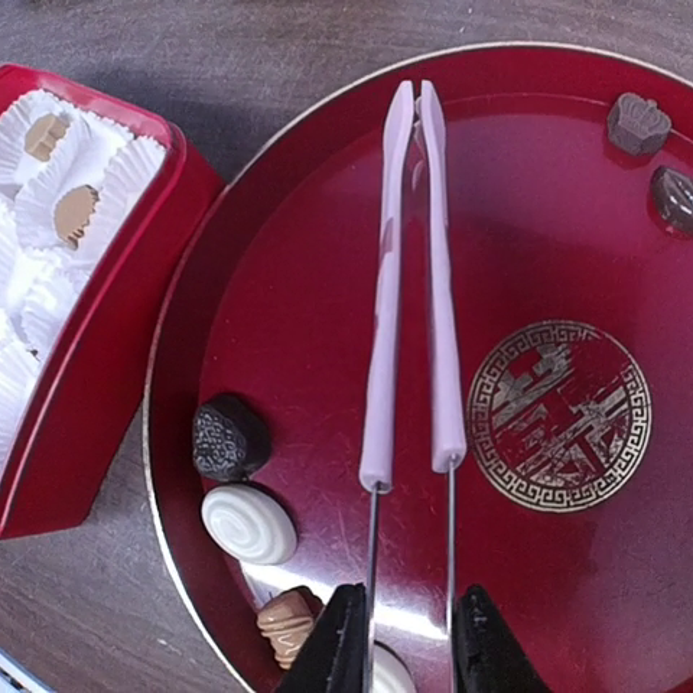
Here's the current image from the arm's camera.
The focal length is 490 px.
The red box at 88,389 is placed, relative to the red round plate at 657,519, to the left in this shot.
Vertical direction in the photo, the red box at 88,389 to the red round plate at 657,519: down.
